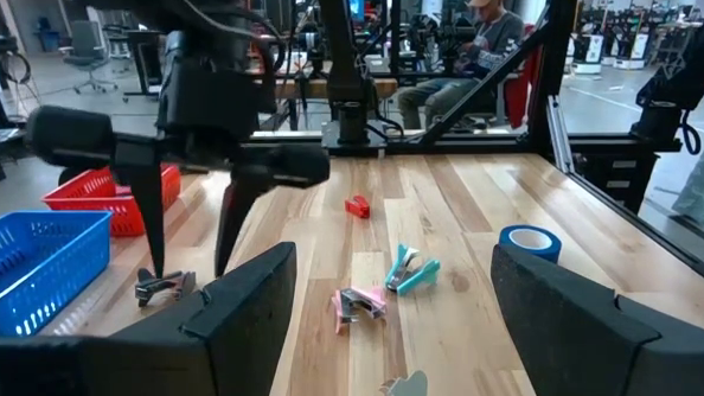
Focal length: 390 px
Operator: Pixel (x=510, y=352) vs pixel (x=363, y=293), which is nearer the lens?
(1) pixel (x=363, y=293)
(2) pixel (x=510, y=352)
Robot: (2)
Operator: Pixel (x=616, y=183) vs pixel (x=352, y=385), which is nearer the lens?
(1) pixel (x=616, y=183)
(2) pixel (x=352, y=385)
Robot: (2)
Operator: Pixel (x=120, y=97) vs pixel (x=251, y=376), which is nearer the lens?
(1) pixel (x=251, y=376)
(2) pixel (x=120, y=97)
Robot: (1)
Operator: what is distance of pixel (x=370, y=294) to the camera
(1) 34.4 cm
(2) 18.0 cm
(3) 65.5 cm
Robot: (1)
